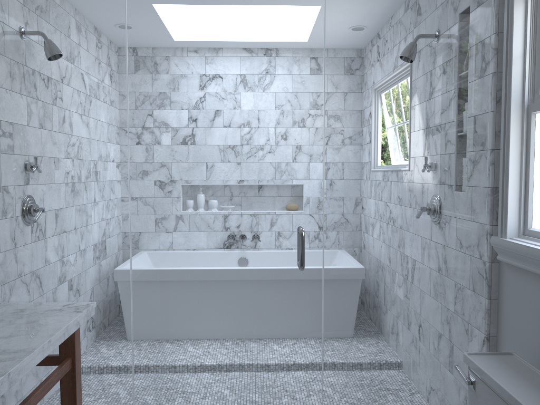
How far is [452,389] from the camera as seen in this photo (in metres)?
4.27

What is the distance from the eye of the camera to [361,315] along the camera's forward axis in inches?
226

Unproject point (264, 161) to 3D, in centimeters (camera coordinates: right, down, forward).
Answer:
(-7, -56, 636)

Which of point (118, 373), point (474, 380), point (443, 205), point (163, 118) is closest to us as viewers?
point (474, 380)

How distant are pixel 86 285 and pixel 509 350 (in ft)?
14.2

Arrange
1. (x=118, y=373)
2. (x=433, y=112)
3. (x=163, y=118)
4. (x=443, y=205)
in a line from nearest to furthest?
(x=118, y=373) < (x=443, y=205) < (x=433, y=112) < (x=163, y=118)

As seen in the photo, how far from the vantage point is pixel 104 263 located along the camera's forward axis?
549 centimetres

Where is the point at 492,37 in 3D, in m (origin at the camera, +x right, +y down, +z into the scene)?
(0.94, -0.70, 1.99)

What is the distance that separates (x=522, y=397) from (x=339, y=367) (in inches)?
132

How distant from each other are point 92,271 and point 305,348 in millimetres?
2495

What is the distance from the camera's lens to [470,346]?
167 inches

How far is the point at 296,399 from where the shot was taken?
409cm

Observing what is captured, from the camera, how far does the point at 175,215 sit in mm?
6048

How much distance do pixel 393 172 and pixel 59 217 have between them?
3.86m

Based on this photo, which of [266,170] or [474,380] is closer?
[474,380]

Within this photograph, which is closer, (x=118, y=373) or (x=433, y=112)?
(x=118, y=373)

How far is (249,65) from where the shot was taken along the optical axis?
6.87 meters

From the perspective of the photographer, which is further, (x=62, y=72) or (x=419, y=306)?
(x=62, y=72)

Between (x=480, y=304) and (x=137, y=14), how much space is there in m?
5.46

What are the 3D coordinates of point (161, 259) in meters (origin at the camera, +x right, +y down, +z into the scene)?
(-1.35, 0.71, 5.83)

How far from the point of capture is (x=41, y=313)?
5.74ft

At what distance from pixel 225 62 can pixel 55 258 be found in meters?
3.68

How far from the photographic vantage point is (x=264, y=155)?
6.39m
